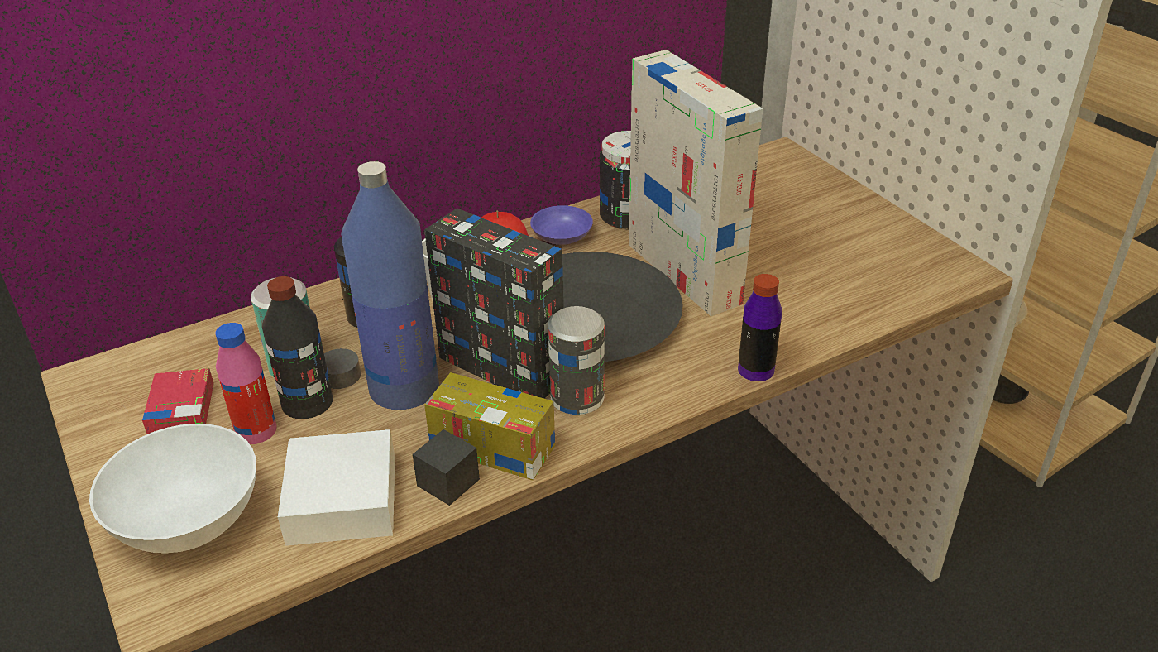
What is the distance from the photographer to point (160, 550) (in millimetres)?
1084

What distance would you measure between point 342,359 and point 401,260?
0.23 metres

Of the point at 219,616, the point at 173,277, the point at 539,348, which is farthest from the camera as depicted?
the point at 173,277

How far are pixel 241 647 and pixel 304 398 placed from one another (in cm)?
74.8

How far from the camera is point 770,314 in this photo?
1.28 metres

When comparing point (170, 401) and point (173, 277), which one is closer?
point (170, 401)

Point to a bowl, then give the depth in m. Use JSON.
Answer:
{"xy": [174, 487], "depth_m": 1.195}

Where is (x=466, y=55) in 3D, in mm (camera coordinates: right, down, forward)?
(-180, -431, 1696)

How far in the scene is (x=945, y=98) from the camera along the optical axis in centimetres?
151.1

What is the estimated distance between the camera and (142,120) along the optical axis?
4.883 ft

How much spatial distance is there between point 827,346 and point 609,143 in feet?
1.46

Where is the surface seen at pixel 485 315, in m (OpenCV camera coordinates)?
(-0.113, -0.012, 1.278)

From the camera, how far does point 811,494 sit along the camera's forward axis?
6.806 ft

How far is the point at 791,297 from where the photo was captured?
4.857 feet

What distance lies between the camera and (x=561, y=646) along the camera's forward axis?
71.07 inches

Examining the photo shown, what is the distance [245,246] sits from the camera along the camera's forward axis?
1.68 metres

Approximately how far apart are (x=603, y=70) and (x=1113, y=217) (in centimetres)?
89.1

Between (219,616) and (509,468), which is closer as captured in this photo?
(219,616)
